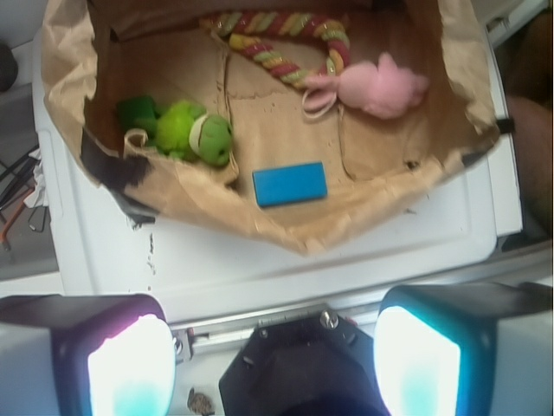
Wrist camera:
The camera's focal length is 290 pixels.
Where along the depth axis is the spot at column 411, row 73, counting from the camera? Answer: roughly 8.8 in
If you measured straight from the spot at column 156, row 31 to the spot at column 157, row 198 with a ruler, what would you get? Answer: roughly 7.5 in
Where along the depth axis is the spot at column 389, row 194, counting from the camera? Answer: roughly 5.5 in
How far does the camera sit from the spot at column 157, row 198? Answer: roughly 5.9 in
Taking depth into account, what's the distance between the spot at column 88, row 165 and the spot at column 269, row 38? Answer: roughly 8.1 in
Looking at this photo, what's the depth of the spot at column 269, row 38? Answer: roughly 10.2 in
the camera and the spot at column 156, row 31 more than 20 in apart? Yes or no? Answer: no
